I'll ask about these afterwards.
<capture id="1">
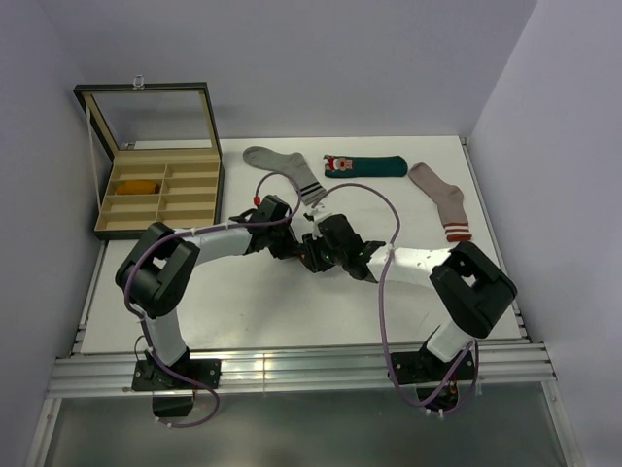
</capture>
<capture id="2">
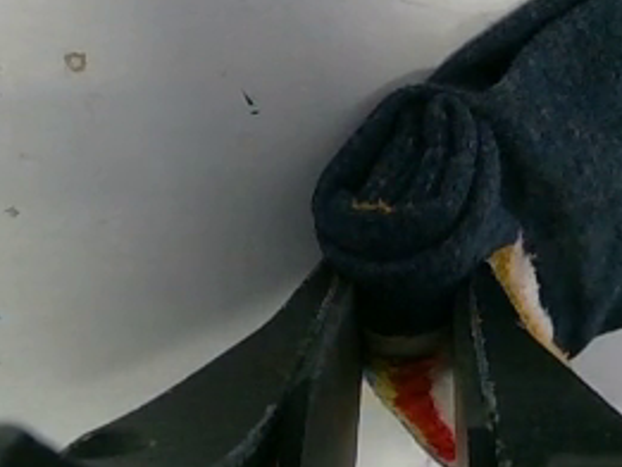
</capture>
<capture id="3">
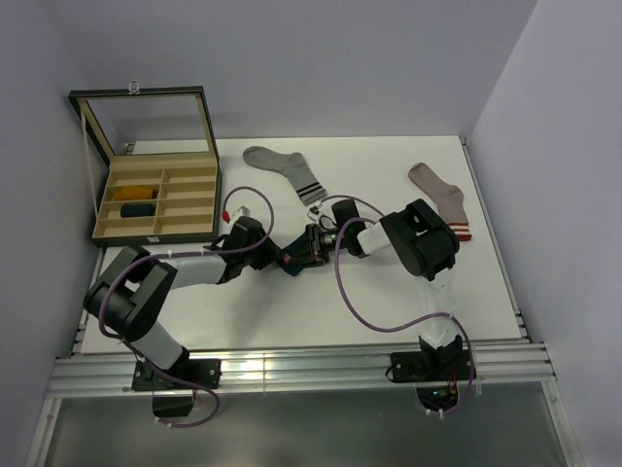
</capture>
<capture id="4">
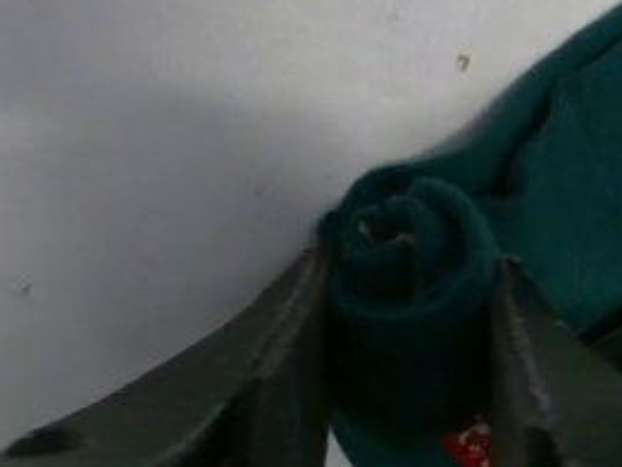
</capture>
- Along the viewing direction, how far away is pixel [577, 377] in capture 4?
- 9.2 cm, roughly.
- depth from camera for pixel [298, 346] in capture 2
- Around 10.3 cm.
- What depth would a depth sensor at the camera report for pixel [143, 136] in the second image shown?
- It's 13.5 cm away.
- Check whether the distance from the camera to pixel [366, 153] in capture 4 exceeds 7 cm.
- Yes
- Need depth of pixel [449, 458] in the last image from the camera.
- Somewhere near 14.3 cm.
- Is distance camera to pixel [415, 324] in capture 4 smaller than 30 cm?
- Yes
